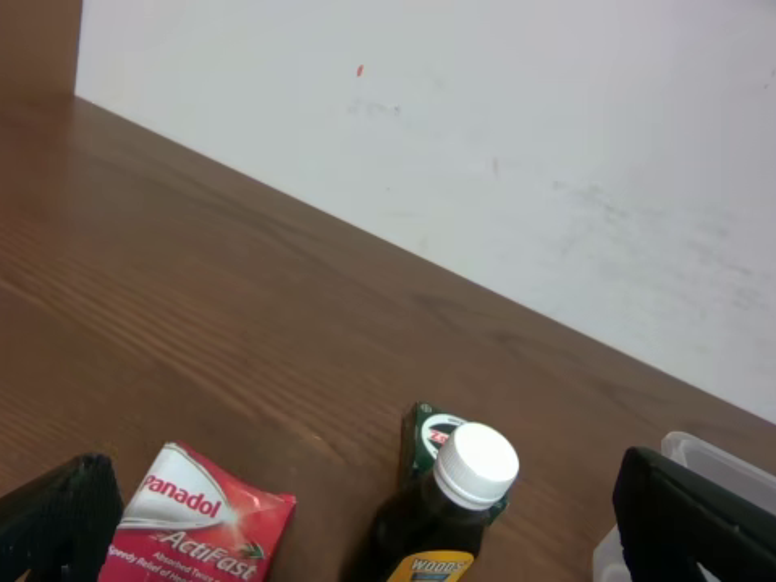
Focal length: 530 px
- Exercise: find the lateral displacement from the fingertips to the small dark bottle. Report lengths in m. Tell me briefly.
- Maybe 0.03 m to the right.
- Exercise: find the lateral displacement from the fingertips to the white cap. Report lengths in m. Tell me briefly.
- Maybe 0.05 m to the right.
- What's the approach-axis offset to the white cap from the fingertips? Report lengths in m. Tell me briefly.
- Something like 0.08 m.
